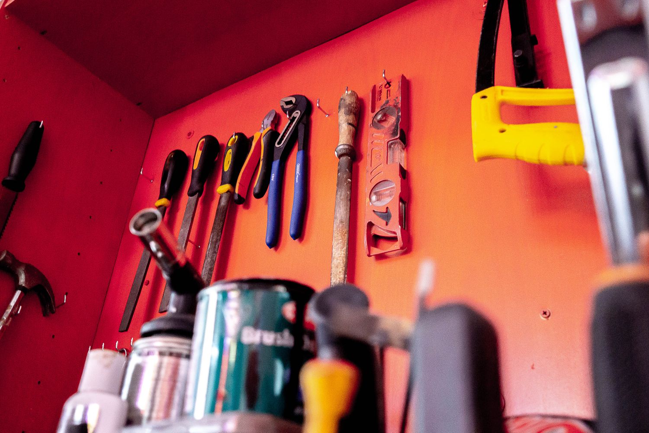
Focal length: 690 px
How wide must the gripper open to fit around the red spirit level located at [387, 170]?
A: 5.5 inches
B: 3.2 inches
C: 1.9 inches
C
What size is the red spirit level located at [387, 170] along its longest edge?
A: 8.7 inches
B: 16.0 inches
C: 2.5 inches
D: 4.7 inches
A
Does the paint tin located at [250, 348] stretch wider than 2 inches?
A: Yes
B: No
A
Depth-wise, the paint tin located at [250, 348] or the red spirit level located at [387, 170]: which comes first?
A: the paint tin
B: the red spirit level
A
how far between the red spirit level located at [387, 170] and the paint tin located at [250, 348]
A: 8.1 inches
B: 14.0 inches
B
